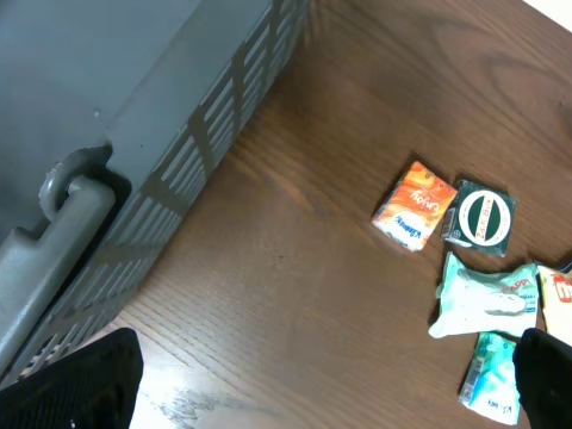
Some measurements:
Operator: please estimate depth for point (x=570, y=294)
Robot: 35.9 cm
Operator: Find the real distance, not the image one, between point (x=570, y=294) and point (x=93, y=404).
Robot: 42.6 cm
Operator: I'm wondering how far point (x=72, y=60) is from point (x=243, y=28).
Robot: 32.3 cm
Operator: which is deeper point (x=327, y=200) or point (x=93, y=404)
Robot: point (x=327, y=200)
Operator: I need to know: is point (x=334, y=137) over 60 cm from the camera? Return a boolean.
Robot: false
